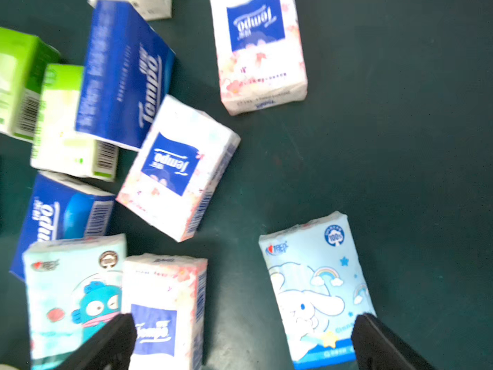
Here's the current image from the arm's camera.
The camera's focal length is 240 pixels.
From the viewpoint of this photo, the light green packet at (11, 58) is 182 mm away.
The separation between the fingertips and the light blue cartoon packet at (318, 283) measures 58 mm.
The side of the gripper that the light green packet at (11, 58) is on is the left.
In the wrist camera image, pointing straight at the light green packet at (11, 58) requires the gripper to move up.
